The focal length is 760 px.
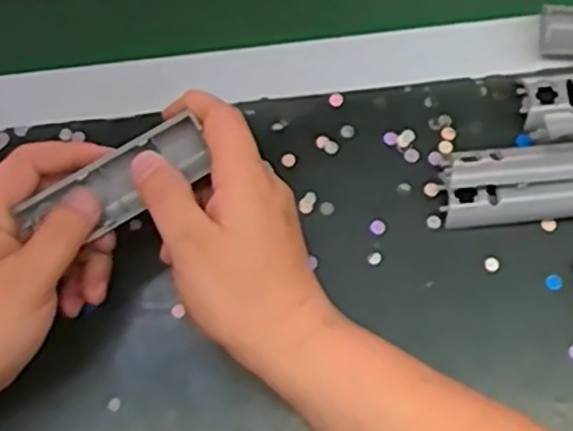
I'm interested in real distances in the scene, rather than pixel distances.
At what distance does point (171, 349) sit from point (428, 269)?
15.0cm

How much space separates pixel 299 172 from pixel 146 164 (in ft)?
0.34

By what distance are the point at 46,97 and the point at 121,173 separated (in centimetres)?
11.6

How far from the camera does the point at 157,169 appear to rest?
37.7cm

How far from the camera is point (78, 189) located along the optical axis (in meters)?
0.39

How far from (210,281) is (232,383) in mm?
81

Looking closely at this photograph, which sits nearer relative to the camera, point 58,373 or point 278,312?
point 278,312

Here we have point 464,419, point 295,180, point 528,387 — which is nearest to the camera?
point 464,419

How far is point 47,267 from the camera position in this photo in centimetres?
36.9

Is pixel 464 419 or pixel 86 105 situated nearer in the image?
pixel 464 419

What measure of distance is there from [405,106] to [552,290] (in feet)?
0.45

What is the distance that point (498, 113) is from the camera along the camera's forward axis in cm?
45.6

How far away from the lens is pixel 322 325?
35.9 centimetres

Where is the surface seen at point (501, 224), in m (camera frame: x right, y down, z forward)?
(0.121, 0.005, 0.430)

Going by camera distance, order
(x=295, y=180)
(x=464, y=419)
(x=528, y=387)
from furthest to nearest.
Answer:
(x=295, y=180) → (x=528, y=387) → (x=464, y=419)

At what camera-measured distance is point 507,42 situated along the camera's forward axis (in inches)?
18.34

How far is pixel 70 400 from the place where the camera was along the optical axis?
1.380 feet

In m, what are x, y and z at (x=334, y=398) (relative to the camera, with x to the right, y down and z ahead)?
(0.022, 0.083, 0.349)

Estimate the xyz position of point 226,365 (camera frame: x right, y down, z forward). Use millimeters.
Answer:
(-33, 81, 415)

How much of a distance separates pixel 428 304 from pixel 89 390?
0.19 meters

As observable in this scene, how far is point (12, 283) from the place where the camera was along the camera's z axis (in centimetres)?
36.2

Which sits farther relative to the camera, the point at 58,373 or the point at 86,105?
the point at 86,105

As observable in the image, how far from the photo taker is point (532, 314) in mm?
416
